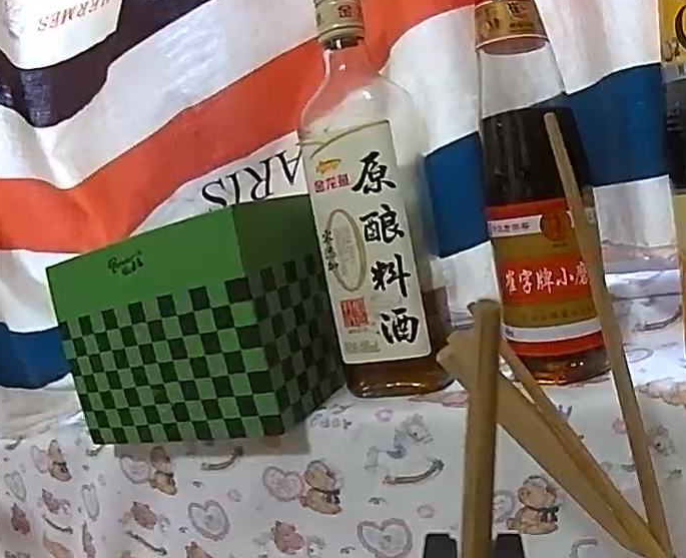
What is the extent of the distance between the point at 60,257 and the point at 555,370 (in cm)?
39.6

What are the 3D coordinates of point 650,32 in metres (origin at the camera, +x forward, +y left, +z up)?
(0.289, -0.159, 0.144)

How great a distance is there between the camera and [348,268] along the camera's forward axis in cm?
36.5

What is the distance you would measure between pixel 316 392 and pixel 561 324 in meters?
0.15

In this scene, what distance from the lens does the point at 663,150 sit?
0.983 ft

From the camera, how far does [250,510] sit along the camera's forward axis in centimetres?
38.5

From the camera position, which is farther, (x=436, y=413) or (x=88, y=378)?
(x=88, y=378)

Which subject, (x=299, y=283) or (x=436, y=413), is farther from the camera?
(x=299, y=283)

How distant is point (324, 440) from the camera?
35.3 centimetres

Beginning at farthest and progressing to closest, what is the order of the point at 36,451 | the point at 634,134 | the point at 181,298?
the point at 36,451 → the point at 181,298 → the point at 634,134

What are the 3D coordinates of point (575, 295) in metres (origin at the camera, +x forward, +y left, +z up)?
(0.311, -0.123, -0.007)

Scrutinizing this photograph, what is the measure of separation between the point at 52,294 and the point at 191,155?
0.481ft

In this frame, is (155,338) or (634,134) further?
(155,338)

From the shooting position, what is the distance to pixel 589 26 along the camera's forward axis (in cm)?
31.6

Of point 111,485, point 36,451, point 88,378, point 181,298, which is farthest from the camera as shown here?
point 36,451

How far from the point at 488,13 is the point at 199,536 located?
389 millimetres

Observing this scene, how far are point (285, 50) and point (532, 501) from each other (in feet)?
1.16

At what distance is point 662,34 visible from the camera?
27.4 centimetres

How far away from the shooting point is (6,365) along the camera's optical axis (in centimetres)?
50.4

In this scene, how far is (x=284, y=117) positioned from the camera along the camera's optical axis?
469mm

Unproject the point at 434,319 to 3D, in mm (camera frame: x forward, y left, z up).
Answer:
(356, -53, -23)

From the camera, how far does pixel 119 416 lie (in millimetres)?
395

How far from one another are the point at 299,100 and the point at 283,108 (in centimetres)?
1.3
